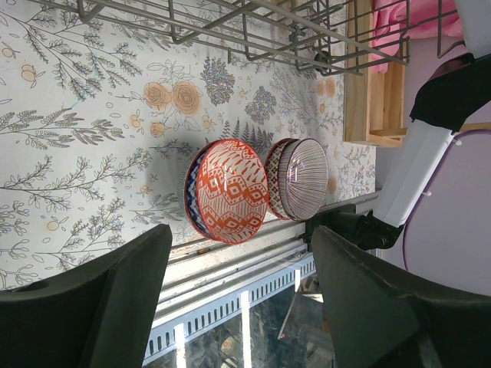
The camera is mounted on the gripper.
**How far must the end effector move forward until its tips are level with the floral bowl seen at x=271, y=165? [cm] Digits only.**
19.0

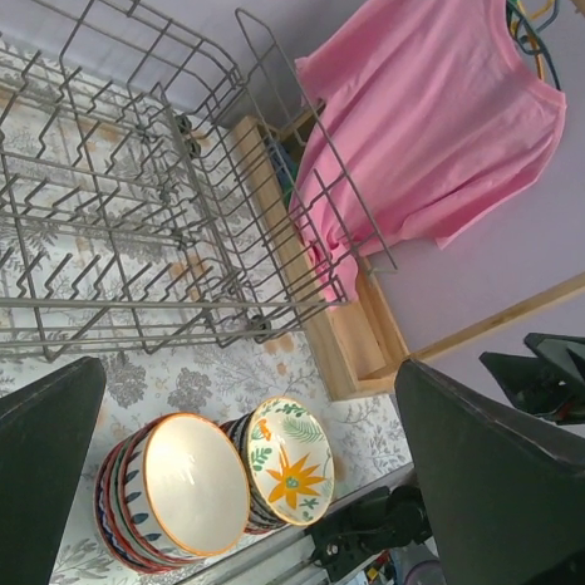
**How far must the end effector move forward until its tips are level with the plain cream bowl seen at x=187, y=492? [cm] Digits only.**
5.4

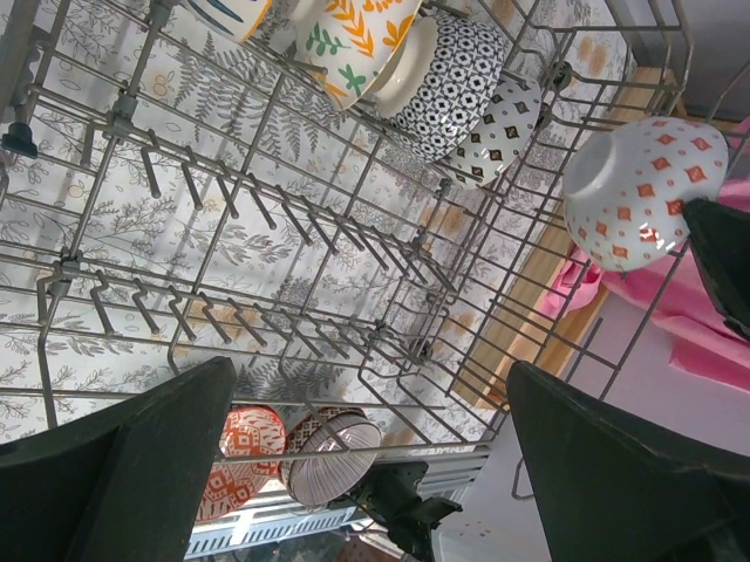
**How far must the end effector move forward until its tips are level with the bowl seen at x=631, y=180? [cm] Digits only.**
15.6

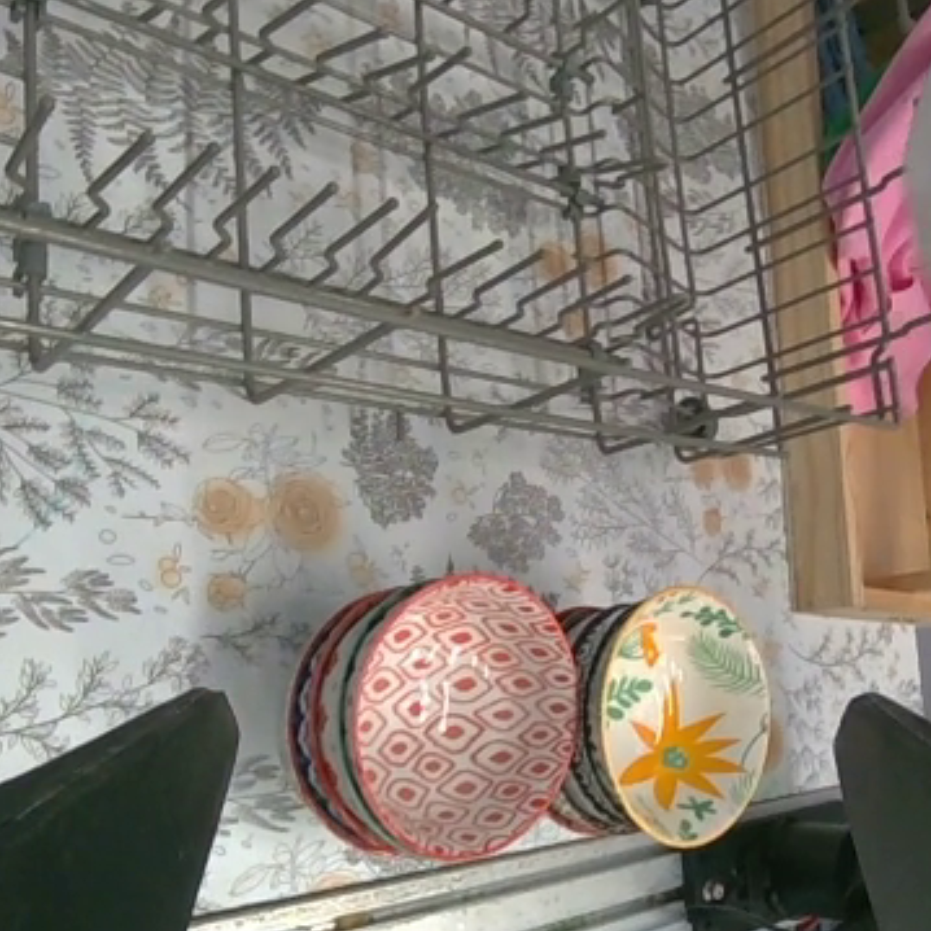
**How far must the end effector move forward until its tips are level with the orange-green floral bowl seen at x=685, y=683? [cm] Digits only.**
21.9

